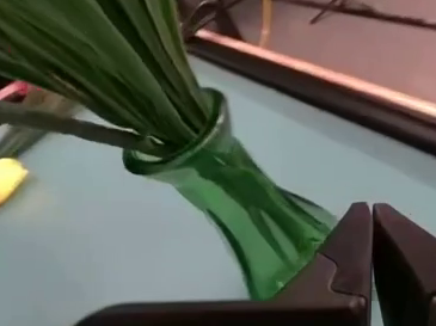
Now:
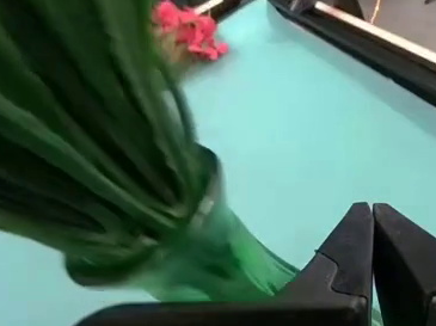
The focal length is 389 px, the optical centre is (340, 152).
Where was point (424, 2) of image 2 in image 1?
[310, 23]
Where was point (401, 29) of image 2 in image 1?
[292, 49]
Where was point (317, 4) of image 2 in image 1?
[199, 31]
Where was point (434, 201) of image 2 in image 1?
[313, 174]
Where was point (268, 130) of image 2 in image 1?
hidden
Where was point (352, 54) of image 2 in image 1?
[237, 72]
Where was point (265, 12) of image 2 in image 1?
hidden
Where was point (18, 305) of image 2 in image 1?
out of view
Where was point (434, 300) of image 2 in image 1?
on the gripper
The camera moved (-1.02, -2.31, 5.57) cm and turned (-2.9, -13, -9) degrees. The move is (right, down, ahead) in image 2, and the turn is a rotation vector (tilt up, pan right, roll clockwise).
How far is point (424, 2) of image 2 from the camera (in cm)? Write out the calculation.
In image 1: (310, 23)
Lens distortion: small
Without the rotation = (310, 23) rotated by (2.9, 13, 9) degrees = (422, 3)
Disparity in x = 422 - 424 = -2 px, too small to triangulate
Depth ~ 229.7 cm
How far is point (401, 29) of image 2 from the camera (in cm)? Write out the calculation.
In image 1: (292, 49)
Lens distortion: small
Without the rotation = (292, 49) rotated by (2.9, 13, 9) degrees = (399, 28)
Disparity in x = 399 - 401 = -2 px, too small to triangulate
Depth ~ 217.4 cm
